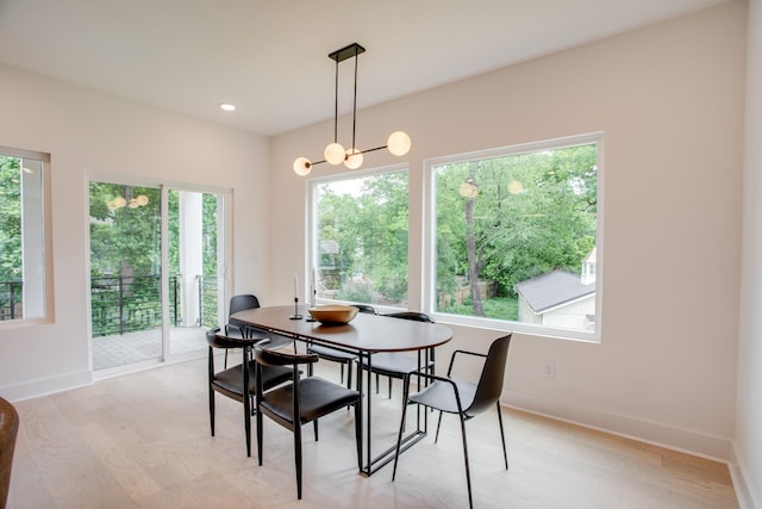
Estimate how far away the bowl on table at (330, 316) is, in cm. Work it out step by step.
Edges: (308, 312), (358, 312)
Physical size ≈ 34.9 cm
Apparent size = 358 - 308 = 50 px
Focal length ≈ 370 px
Distance = focal length · physical size / apparent size = 370 · 34.9 / 50 = 258.3 cm
